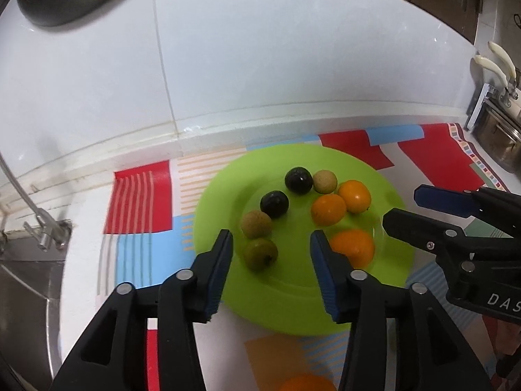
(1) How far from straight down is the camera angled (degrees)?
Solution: 40°
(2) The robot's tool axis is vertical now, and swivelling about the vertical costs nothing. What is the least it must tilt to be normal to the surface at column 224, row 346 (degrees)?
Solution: 0°
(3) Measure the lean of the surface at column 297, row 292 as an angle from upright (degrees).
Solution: 67°
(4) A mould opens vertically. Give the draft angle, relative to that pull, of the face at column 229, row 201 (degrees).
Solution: 73°
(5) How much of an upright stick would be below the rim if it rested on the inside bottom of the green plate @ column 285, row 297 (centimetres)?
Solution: 1.6 cm
